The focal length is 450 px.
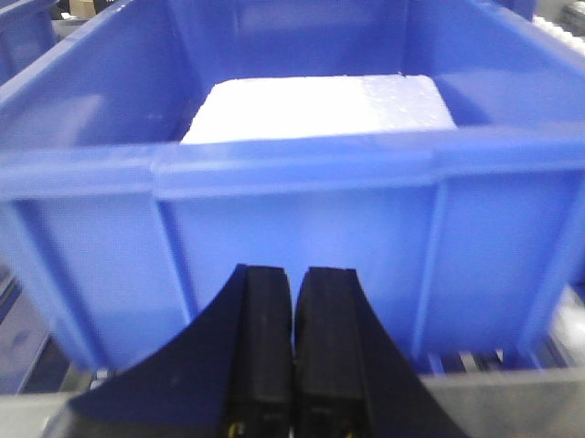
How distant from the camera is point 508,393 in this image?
25.0 cm

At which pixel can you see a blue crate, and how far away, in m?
[292,210], 0.230 m

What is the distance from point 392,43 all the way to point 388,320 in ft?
1.52

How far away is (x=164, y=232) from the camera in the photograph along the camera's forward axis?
0.23 metres

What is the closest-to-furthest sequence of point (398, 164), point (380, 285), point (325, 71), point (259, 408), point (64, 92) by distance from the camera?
point (259, 408), point (398, 164), point (380, 285), point (64, 92), point (325, 71)

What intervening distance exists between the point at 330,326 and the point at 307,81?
0.47m

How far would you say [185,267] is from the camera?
0.832ft

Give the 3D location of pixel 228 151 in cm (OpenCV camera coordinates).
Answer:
(-2.5, -2.3, 21.3)

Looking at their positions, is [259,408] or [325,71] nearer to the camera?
[259,408]

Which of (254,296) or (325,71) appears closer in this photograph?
(254,296)

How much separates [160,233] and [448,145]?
0.15 m

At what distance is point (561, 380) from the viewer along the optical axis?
0.25 m

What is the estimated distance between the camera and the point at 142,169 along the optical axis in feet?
0.69

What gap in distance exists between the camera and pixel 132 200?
0.23 meters

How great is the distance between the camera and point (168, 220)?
0.761ft

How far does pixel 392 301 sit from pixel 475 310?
0.174 ft

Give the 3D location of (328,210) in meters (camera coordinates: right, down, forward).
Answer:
(0.024, 0.006, 0.230)

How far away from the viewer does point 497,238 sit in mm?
245

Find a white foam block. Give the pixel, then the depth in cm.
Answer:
(315, 109), 46.7 cm
